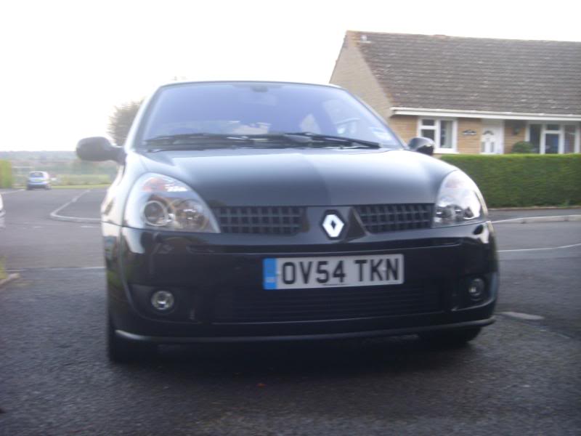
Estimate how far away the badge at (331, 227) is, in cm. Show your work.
Opposite edges: (332, 212), (332, 238)
True span: about 9.3 cm
Apparent span = 238 - 212 = 26 px
Focal length: about 670 px
Depth = focal length * true span / apparent span = 670 * 9.3 / 26 = 239.7 cm
